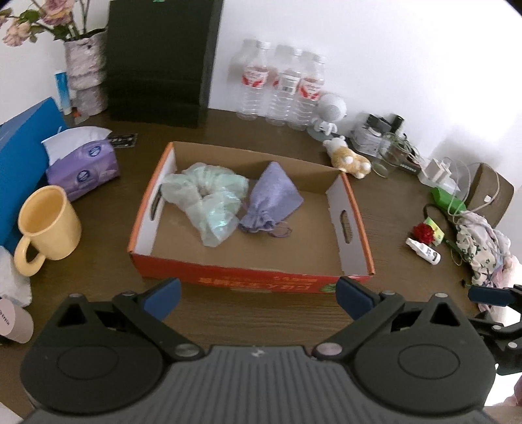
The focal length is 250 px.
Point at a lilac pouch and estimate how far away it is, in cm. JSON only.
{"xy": [272, 199], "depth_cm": 40.3}
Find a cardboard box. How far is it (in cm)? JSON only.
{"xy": [251, 280], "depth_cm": 31.5}
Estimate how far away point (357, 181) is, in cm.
57.3
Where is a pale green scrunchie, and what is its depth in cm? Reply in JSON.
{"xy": [209, 199], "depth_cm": 37.4}
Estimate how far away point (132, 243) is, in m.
0.273
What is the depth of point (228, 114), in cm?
63.8
